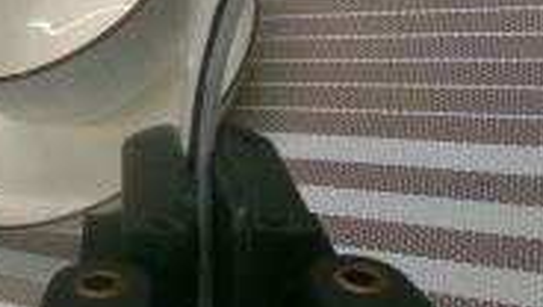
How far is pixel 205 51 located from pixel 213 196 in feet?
0.091

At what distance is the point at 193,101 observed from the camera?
109mm

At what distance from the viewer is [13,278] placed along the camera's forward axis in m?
0.256

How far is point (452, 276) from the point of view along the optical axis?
0.220 meters

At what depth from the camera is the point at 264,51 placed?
291 millimetres

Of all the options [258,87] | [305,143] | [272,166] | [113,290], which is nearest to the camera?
[113,290]

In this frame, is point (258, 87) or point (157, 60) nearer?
point (157, 60)

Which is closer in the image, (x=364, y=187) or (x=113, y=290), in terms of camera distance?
(x=113, y=290)

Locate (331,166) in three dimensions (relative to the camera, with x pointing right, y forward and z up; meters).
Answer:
(0.021, 0.251, -0.005)

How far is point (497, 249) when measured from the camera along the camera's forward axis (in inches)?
8.73

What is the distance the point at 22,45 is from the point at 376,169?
163mm

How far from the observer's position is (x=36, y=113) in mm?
233

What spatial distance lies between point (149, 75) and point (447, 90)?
0.112m

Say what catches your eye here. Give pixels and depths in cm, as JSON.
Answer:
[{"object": "white spoon", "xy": [222, 22], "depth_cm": 11.0}]

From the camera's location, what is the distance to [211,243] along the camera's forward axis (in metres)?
0.095

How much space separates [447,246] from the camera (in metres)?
0.225

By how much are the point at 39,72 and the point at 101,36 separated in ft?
0.082

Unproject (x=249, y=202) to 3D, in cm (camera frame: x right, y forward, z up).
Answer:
(-0.3, 8.3, -0.6)
